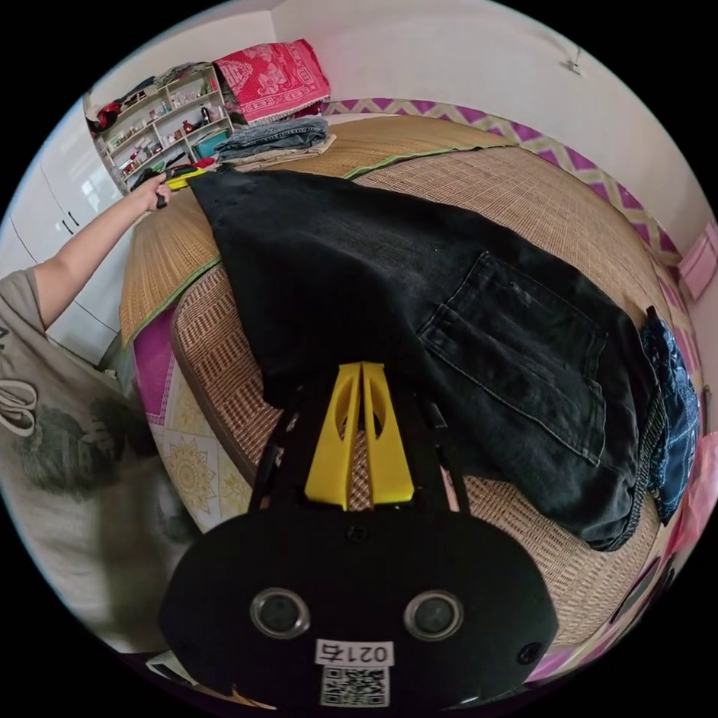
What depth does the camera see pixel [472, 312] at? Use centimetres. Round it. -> The depth is 23 centimetres.
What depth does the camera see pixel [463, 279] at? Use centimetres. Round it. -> The depth is 26 centimetres.
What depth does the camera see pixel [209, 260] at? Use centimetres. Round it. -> The depth is 33 centimetres.
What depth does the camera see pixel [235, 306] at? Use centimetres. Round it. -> The depth is 28 centimetres.
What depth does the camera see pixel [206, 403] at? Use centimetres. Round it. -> The depth is 23 centimetres.
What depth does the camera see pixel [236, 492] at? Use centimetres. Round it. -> The depth is 19 centimetres.
